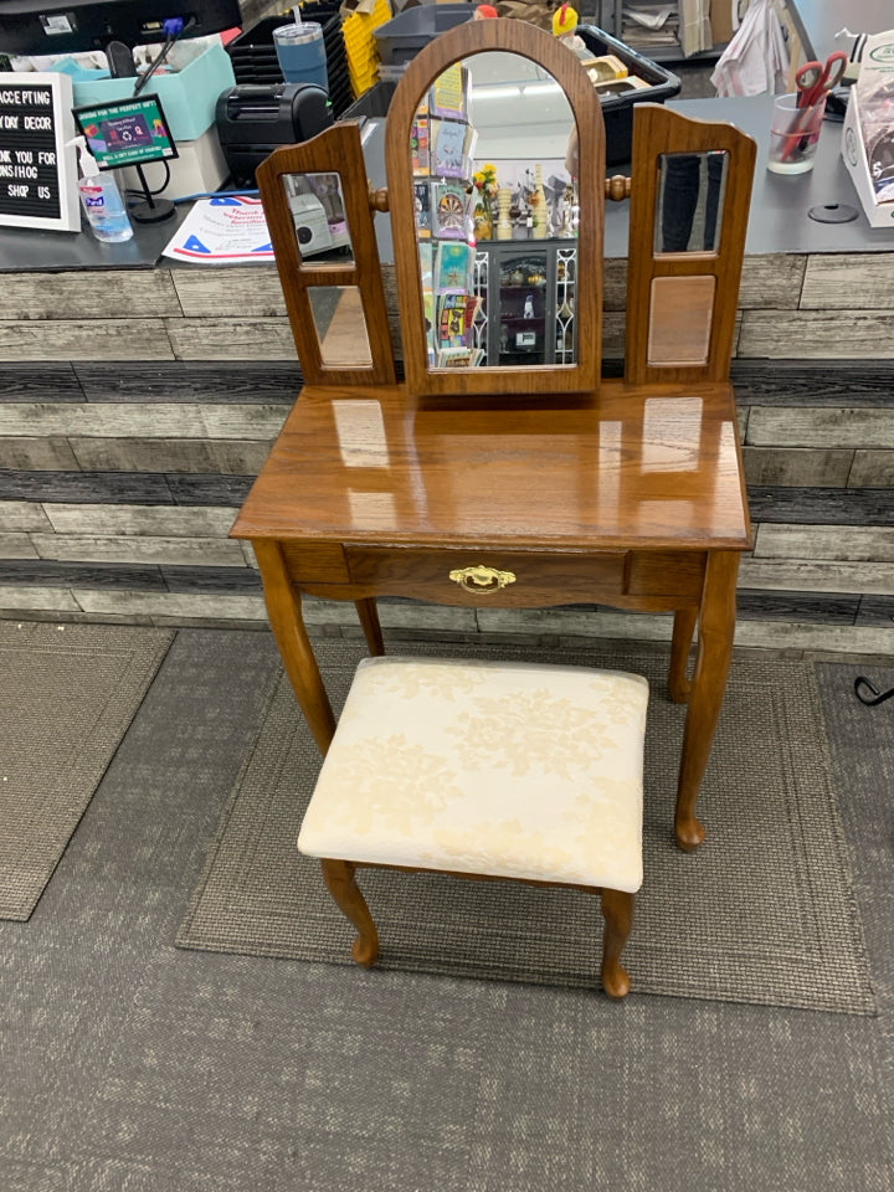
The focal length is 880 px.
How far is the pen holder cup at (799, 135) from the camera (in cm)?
146.5
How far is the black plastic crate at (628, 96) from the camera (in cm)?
149.8
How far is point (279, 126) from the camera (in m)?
1.63
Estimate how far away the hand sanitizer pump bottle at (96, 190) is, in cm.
157.9
